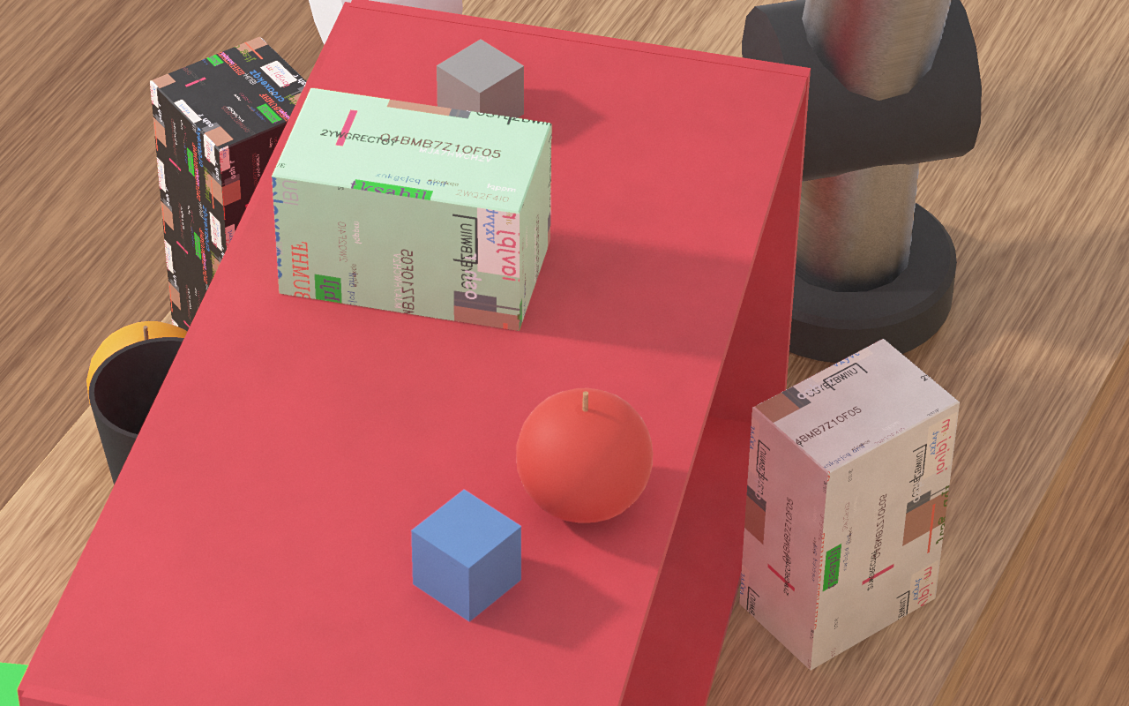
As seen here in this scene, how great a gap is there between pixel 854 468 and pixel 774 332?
185mm

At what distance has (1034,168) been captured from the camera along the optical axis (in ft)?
7.029

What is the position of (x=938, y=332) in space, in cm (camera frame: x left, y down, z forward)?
(-22.4, -1.2, 202.9)

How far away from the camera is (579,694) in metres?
1.463

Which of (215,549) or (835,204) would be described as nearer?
(215,549)

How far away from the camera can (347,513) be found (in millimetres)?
1542

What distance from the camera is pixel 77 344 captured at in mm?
3187

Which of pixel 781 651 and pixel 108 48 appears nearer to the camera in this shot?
pixel 781 651

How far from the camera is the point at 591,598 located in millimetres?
1505

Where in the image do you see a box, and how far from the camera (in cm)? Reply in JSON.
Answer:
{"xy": [847, 502], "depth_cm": 175.3}

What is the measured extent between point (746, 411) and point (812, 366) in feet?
0.236

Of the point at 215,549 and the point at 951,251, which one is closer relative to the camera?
the point at 215,549

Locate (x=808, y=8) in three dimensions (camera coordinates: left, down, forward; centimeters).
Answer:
(-13.6, -19.2, 188.5)

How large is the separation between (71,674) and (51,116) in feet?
6.655

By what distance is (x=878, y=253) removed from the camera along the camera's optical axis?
198.6cm

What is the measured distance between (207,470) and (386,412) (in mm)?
90

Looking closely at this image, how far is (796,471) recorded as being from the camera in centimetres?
175.1

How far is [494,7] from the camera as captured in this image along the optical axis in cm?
226.1
